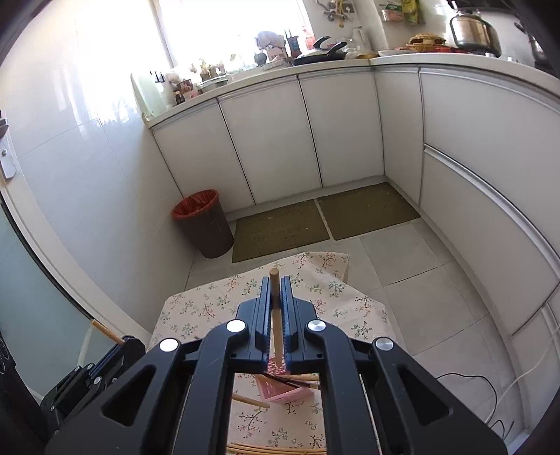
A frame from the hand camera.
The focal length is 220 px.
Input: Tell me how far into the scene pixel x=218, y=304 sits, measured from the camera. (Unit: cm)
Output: Approximately 54.6 cm.
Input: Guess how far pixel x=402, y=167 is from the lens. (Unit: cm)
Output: Approximately 93.8 cm.
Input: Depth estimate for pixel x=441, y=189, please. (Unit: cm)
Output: Approximately 65.6 cm.
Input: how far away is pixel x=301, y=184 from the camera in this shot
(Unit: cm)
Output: Approximately 121.6 cm.
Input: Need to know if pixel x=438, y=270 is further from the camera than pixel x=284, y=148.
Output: No.
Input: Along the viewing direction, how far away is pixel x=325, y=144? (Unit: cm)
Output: Approximately 106.4 cm.
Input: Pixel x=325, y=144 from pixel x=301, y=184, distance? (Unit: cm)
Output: Approximately 27.0 cm.
